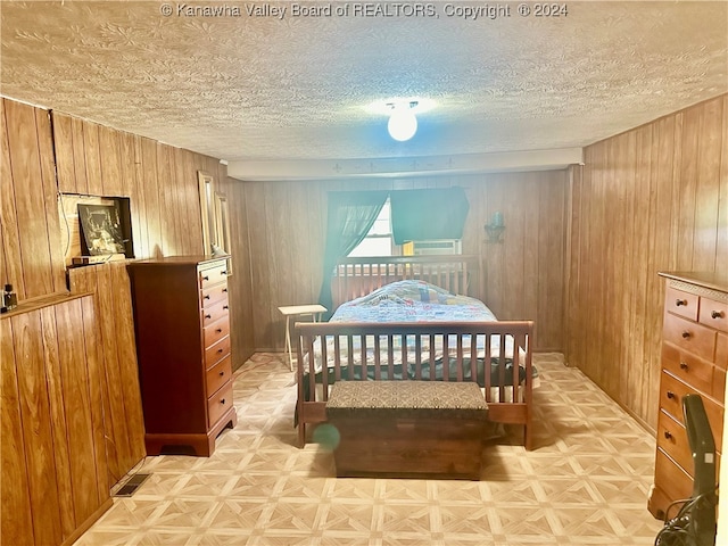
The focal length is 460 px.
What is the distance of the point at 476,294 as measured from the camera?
5.29 meters

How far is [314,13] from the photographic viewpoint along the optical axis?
4.35ft

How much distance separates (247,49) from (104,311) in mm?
1879

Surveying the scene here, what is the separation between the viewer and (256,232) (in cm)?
543

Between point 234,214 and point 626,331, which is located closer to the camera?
point 626,331

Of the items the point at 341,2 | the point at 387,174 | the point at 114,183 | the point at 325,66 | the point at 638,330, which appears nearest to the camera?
the point at 341,2

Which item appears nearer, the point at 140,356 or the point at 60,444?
the point at 60,444

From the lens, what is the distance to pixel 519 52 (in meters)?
1.71

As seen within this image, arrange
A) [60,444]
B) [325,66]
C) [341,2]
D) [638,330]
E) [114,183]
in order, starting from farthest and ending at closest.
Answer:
[638,330] → [114,183] → [60,444] → [325,66] → [341,2]

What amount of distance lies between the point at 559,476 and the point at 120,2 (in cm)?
305

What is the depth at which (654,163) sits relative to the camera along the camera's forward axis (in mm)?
3117

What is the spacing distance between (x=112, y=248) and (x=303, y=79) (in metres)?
1.72

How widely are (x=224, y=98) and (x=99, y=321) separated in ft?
4.87

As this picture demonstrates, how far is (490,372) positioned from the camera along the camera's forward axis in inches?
123

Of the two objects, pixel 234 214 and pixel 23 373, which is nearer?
pixel 23 373

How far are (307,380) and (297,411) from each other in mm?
219

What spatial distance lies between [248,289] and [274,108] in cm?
319

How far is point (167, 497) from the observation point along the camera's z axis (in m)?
2.64

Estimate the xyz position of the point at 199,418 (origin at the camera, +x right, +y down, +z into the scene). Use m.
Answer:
(-1.10, 0.97, 3.08)

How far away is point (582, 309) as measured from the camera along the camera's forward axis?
4484 mm

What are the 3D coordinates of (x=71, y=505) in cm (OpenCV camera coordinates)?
(-141, 112, 222)

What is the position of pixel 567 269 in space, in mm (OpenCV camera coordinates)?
(2108, -41, 4785)

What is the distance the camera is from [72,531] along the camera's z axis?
223 centimetres
